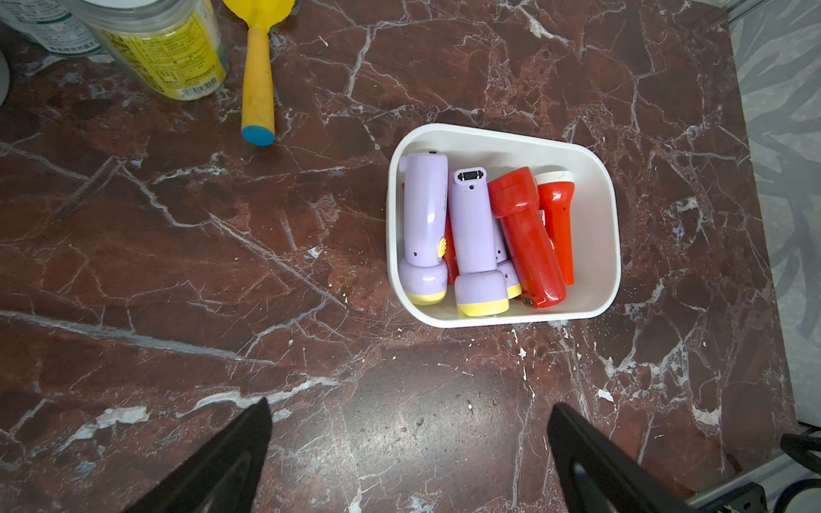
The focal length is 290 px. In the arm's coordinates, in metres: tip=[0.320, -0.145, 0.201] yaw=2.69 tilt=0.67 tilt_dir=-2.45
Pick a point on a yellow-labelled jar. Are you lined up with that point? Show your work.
Yellow-labelled jar: at (164, 45)
Where the gripper would land if it went straight down: (347, 338)
Offset right in the picture: about -0.136 m
Offset up in the picture: about 0.200 m
Picture right, in the arm's axes = (cos(yaw), sin(yaw)) = (cos(2.69), sin(2.69)) = (-0.900, 0.436)
Picture up, in the arm's axes = (-sin(yaw), cos(yaw)) = (-0.436, -0.900)
Move = offset right * picture right + offset up * picture up = -0.136 * (-0.900, 0.436) + 0.200 * (-0.436, -0.900) = (0.035, -0.239) m
Target = tip + move = (0.320, -0.145) + (0.035, -0.239) = (0.355, -0.384) m
Distance to move = sqrt(0.035^2 + (-0.239)^2) = 0.242 m
Lined up (within 0.02 m)? 0.242 >= 0.02, so no
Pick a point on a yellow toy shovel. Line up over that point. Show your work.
Yellow toy shovel: at (257, 89)
Where the gripper would land if it went straight down: (347, 338)
Offset right in the picture: about -0.083 m
Offset up in the picture: about 0.200 m
Picture right, in the arm's axes = (cos(yaw), sin(yaw)) = (cos(2.69), sin(2.69)) = (-0.900, 0.436)
Picture up, in the arm's axes = (-sin(yaw), cos(yaw)) = (-0.436, -0.900)
Move = offset right * picture right + offset up * picture up = -0.083 * (-0.900, 0.436) + 0.200 * (-0.436, -0.900) = (-0.012, -0.216) m
Target = tip + move = (0.320, -0.145) + (-0.012, -0.216) = (0.308, -0.361) m
Distance to move = sqrt((-0.012)^2 + (-0.216)^2) = 0.216 m
Lined up to begin with (within 0.02 m)? 0.216 >= 0.02, so no
